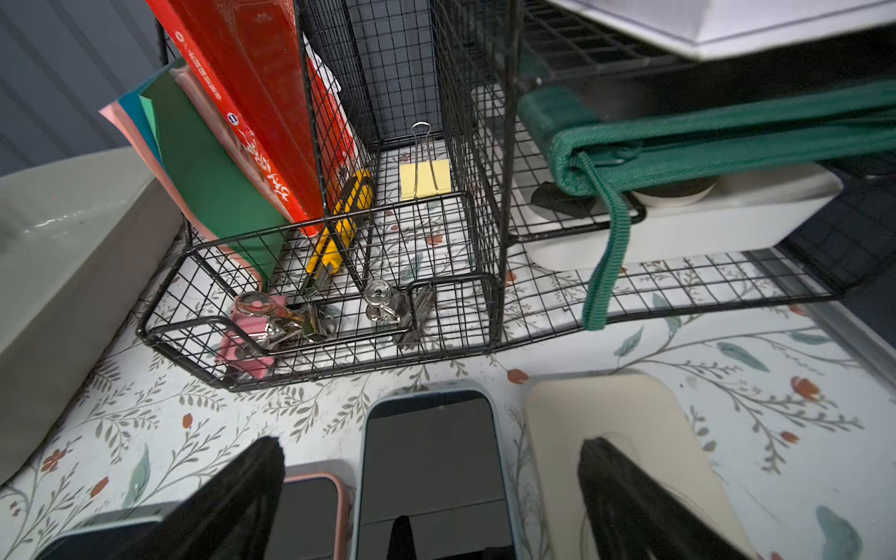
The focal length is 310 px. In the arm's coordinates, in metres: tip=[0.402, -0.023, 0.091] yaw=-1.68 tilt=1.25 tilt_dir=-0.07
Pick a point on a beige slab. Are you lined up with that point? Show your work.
Beige slab: at (620, 416)
Spot straight below the gripper: (457, 509)
Error right in the picture ≈ 0.089 m
Error up in the picture ≈ 0.037 m
Picture right, in the arm's axes = (cos(yaw), sin(yaw)) = (cos(-1.68), sin(-1.68)) = (-0.109, -0.994)
Picture up, in the arm's axes = (-sin(yaw), cos(yaw)) = (0.994, -0.109)
Move = error right * picture right + error up * picture up = 0.089 * (-0.109, -0.994) + 0.037 * (0.994, -0.109) = (0.027, -0.092) m
New position = tip + move = (0.402, -0.023) + (0.027, -0.092) = (0.429, -0.115) m
Distance to move = sqrt(0.027^2 + (-0.092)^2) = 0.096 m
Lined up (within 0.02 m)? 0.096 >= 0.02, so no
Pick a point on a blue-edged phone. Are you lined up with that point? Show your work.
Blue-edged phone: at (431, 465)
Spot straight below the gripper: (457, 509)
Error right in the picture ≈ -0.013 m
Error up in the picture ≈ 0.017 m
Picture right, in the arm's axes = (cos(yaw), sin(yaw)) = (cos(-1.68), sin(-1.68)) = (-0.109, -0.994)
Picture up, in the arm's axes = (-sin(yaw), cos(yaw)) = (0.994, -0.109)
Move = error right * picture right + error up * picture up = -0.013 * (-0.109, -0.994) + 0.017 * (0.994, -0.109) = (0.018, 0.011) m
New position = tip + move = (0.402, -0.023) + (0.018, 0.011) = (0.420, -0.012) m
Distance to move = sqrt(0.018^2 + 0.011^2) = 0.021 m
Lined up (within 0.02 m)? 0.021 >= 0.02, so no
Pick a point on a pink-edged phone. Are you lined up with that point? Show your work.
Pink-edged phone: at (310, 514)
Spot straight below the gripper: (457, 509)
Error right in the picture ≈ -0.072 m
Error up in the picture ≈ -0.001 m
Picture right, in the arm's axes = (cos(yaw), sin(yaw)) = (cos(-1.68), sin(-1.68)) = (-0.109, -0.994)
Picture up, in the arm's axes = (-sin(yaw), cos(yaw)) = (0.994, -0.109)
Move = error right * picture right + error up * picture up = -0.072 * (-0.109, -0.994) + (-0.001) * (0.994, -0.109) = (0.007, 0.072) m
New position = tip + move = (0.402, -0.023) + (0.007, 0.072) = (0.409, 0.049) m
Distance to move = sqrt(0.007^2 + 0.072^2) = 0.072 m
Lined up (within 0.02 m)? 0.072 >= 0.02, so no
